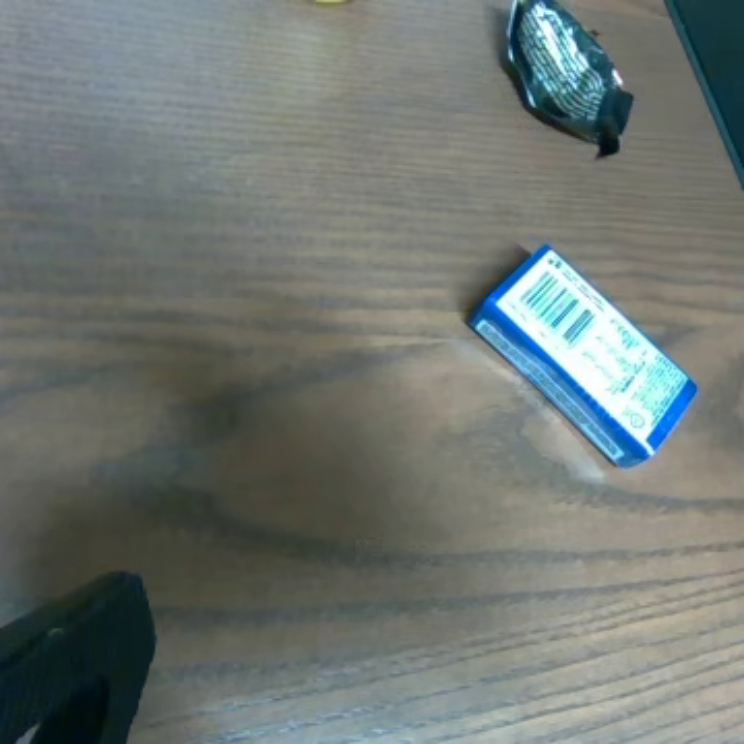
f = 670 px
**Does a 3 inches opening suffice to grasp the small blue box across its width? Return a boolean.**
True

